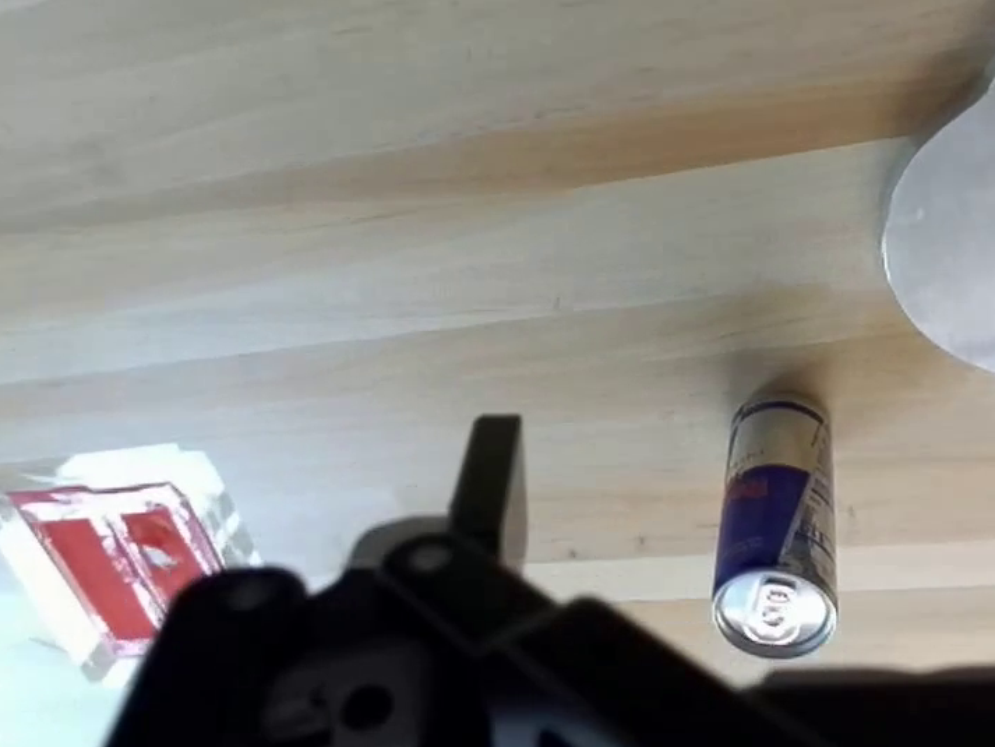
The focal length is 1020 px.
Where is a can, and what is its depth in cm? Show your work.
Position in the image: (779, 553)
Edge pixels: (720, 527), (833, 527)
Apparent span = 833 − 720 = 113 px
Actual span ≈ 4.9 cm
Distance = focal length × actual span ÷ apparent span = 1020 × 4.9 ÷ 113 = 44.2 cm
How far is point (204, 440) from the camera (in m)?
0.615
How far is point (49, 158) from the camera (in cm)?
53.1
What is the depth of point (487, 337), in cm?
54.1
